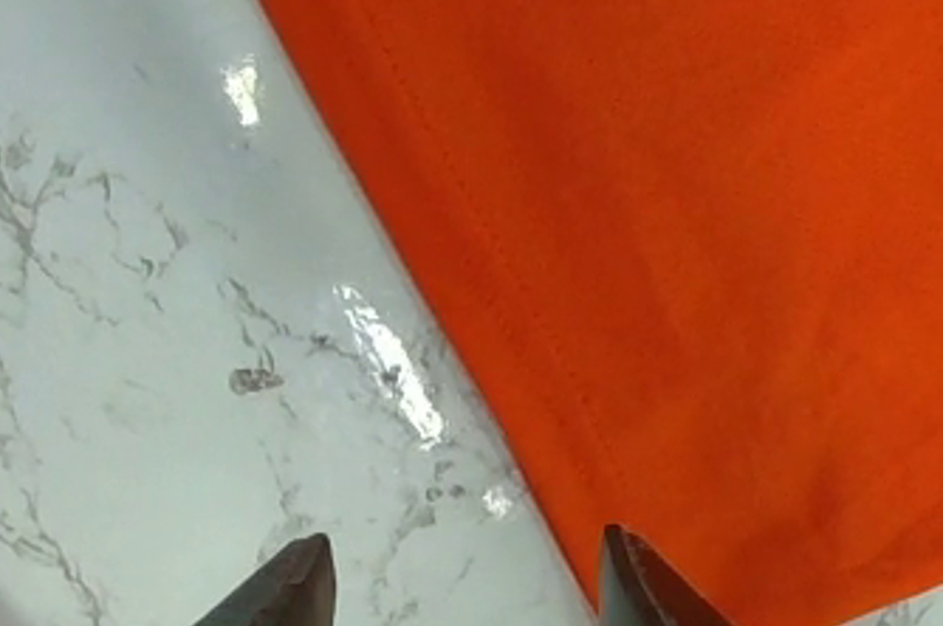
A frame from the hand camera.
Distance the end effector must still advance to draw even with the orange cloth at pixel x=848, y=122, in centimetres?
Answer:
9.4
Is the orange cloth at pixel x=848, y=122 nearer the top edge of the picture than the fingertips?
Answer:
yes
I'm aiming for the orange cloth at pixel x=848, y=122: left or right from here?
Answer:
right
